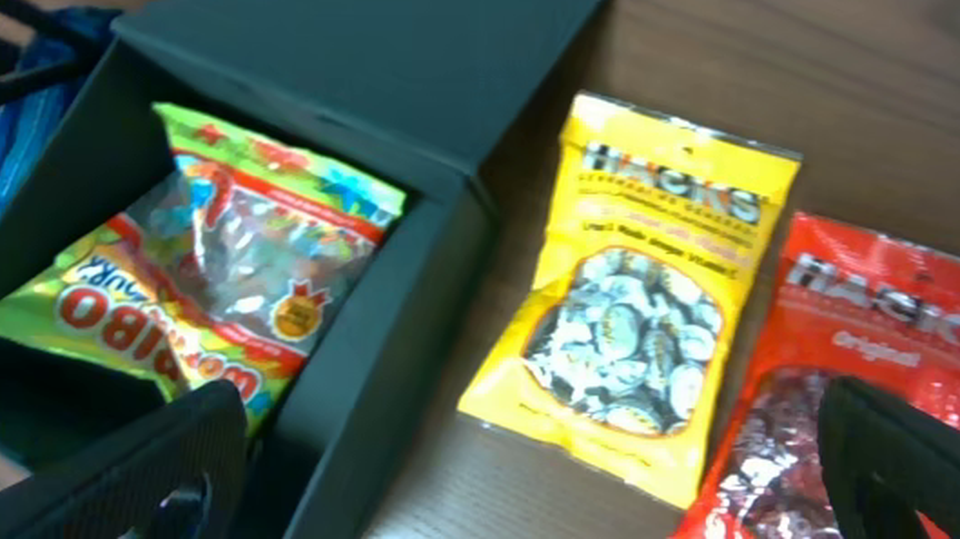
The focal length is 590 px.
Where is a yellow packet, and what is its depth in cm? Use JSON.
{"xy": [597, 378], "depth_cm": 26.1}
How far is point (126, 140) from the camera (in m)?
0.30
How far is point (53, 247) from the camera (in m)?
0.29
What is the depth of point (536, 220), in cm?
31.3
